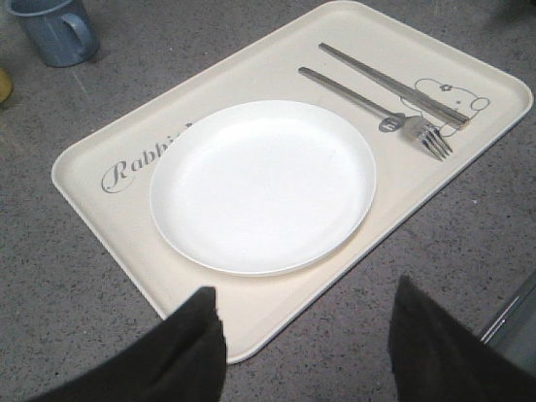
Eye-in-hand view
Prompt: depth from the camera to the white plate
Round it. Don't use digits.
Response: forty centimetres

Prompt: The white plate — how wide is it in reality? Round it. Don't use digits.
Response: eighteen centimetres

